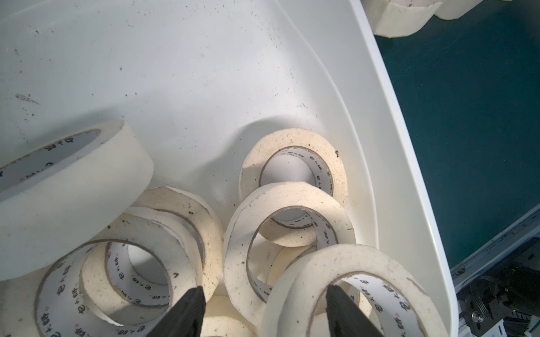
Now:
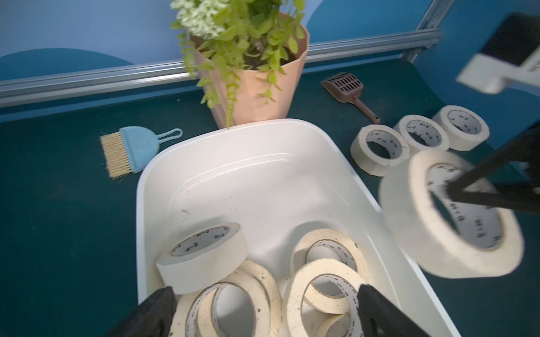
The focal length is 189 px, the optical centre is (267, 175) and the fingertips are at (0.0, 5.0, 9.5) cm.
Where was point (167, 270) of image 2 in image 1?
out of view
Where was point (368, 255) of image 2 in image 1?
[352, 166]
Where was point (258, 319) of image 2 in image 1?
[176, 288]
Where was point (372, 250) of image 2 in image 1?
[359, 159]
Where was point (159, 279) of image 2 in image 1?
out of view
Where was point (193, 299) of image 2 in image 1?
[40, 278]
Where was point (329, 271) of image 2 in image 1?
[294, 202]
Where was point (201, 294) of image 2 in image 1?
[57, 265]
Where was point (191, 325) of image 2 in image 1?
[67, 300]
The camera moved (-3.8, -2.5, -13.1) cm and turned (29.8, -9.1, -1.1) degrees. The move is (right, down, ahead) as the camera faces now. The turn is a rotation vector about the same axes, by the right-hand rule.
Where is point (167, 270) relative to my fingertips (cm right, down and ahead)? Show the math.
Match in image 1: out of view, so can't triangulate
Depth by eye ~ 21.4 cm
Right of the camera ~ -11.4 cm
Down from the camera ~ 10.1 cm
Offset = (right, down, depth) - fingertips = (-11.4, 10.1, 21.4) - (0.0, 5.0, 9.5) = (-11.4, 5.1, 11.9) cm
Would closing now pinch that exact spot? no
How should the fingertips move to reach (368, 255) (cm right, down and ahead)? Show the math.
Match in image 1: (352, 166)
Lens distortion: small
Without the rotation = (352, 166) rotated by (-29.8, 9.1, 1.1) degrees = (406, 279)
Shift in x = 406 - 368 = 38 px
Pixels from centre = 406 - 267 = 139 px
Depth = (focal length * move right - pixels from centre * move ahead) / shift = (189 * (-3.8) - 139 * (-13.1)) / 38 = (-718.2 - (-1820.9)) / 38 = 1102.7 / 38 = 29.0 cm
Right of the camera ~ 15.6 cm
Down from the camera ~ 11.4 cm
Offset = (right, down, depth) - fingertips = (15.6, 11.4, 29.0) - (0.0, 5.0, 9.5) = (15.6, 6.4, 19.5) cm
Would closing now pinch that exact spot? no
